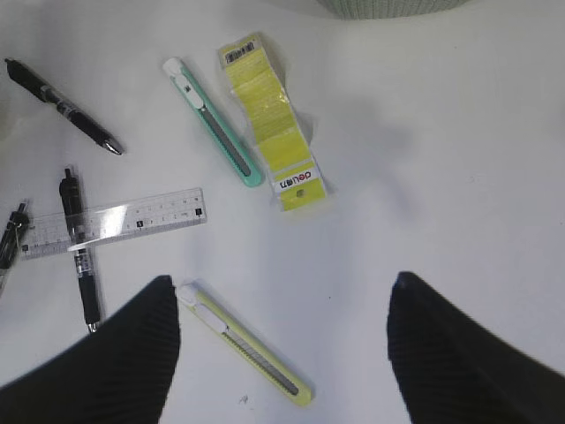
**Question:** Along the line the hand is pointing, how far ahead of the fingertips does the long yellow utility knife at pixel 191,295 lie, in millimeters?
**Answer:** 179

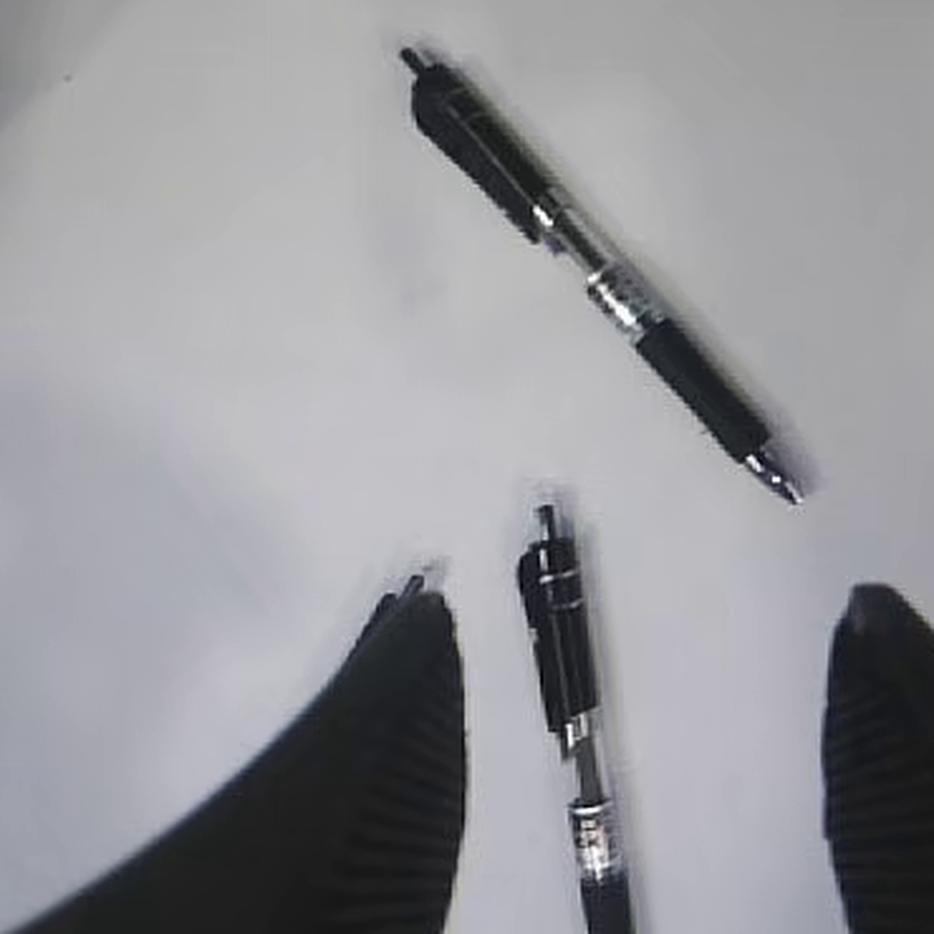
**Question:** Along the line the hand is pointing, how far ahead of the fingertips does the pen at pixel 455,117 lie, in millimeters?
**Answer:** 203

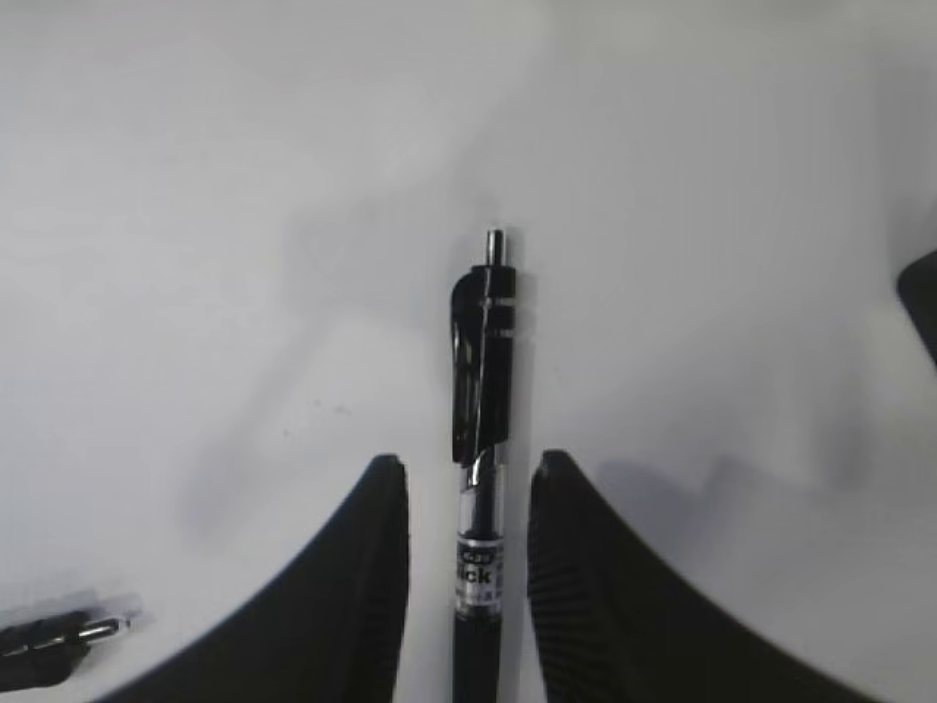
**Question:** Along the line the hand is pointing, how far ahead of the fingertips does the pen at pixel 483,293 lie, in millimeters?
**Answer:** 61

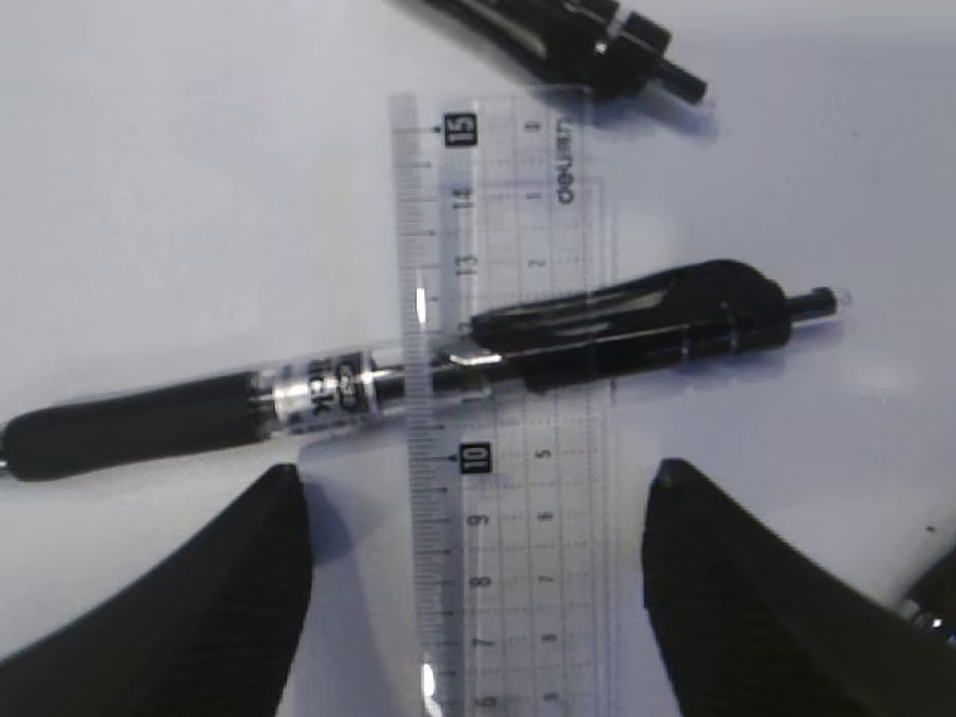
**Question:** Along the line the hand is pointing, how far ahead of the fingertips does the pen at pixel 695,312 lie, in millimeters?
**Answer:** 7

